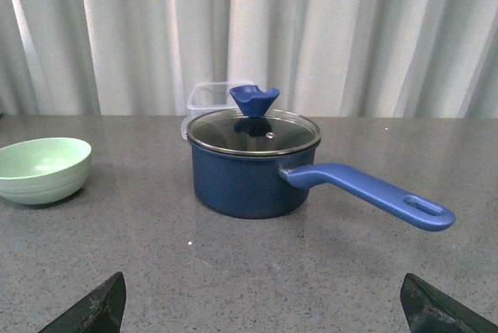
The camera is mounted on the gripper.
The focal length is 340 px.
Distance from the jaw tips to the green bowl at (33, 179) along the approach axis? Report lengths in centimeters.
28 cm.
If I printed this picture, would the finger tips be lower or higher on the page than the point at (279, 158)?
Lower.
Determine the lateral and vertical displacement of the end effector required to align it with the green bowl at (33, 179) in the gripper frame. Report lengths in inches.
9 in to the left and 4 in down.
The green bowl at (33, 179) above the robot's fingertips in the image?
Yes.
